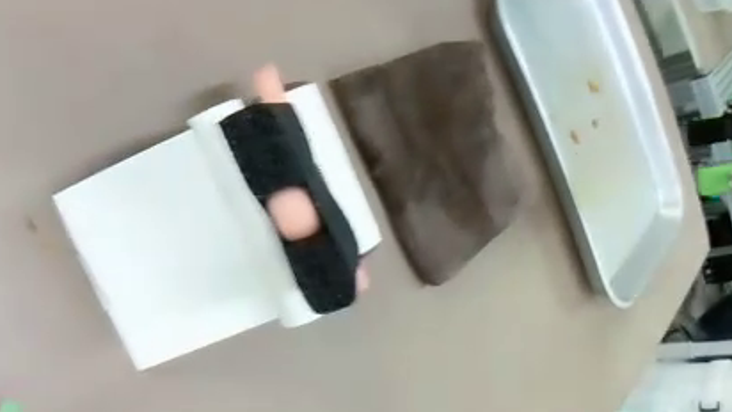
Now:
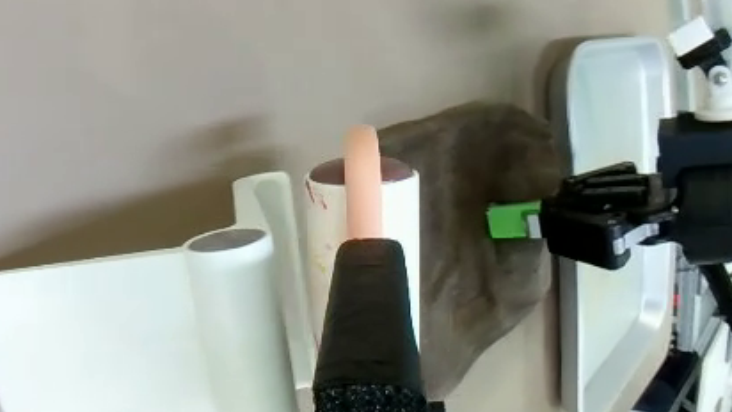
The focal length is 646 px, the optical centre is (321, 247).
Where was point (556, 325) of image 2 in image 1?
[563, 218]
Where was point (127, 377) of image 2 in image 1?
[174, 227]
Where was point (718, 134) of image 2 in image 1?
moved
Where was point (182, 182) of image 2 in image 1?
hidden
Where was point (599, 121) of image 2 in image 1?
[553, 42]
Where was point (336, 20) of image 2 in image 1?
out of view
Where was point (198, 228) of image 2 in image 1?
hidden
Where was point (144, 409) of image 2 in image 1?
[190, 247]
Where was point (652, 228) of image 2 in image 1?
moved
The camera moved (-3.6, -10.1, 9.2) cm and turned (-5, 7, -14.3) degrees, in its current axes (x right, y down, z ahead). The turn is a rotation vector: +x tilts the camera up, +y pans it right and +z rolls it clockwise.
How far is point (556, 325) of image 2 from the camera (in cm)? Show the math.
Match in image 1: (563, 218)
Lens distortion: too large to triangulate
Estimated depth ≈ 53.9 cm
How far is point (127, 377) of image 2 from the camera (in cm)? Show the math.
Match in image 1: (174, 227)
Lens distortion: too large to triangulate
Estimated depth ≈ 20.2 cm
